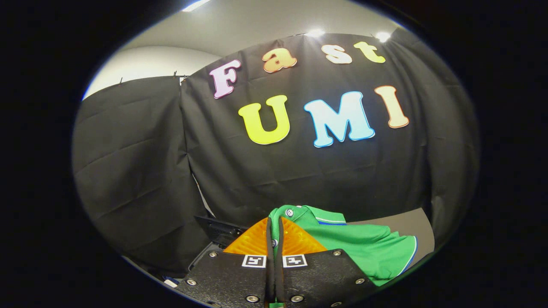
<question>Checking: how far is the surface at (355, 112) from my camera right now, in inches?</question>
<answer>Approximately 25.4 in.</answer>
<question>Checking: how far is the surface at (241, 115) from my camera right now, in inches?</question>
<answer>Approximately 34.3 in.</answer>
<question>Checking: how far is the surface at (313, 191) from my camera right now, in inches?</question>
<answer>Approximately 33.0 in.</answer>
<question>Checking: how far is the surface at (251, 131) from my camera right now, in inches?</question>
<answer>Approximately 34.6 in.</answer>
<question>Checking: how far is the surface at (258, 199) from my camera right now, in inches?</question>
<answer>Approximately 36.6 in.</answer>
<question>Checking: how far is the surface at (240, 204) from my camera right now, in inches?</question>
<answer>Approximately 37.3 in.</answer>
